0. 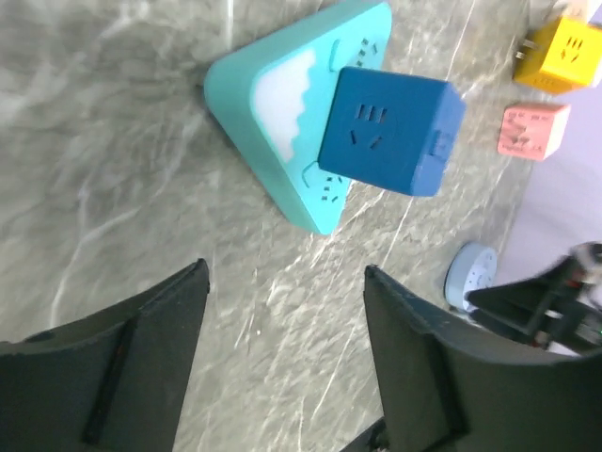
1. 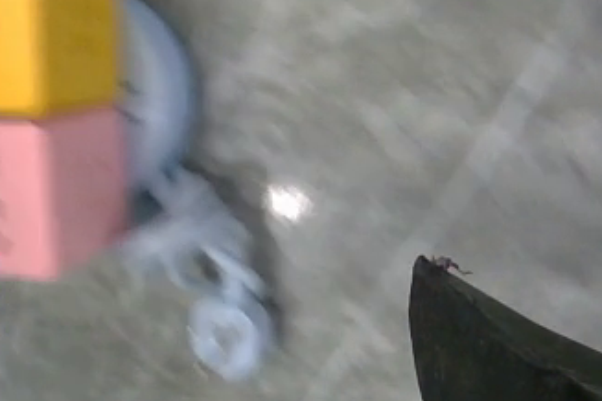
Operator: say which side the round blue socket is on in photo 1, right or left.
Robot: left
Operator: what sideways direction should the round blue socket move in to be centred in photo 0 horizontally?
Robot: left
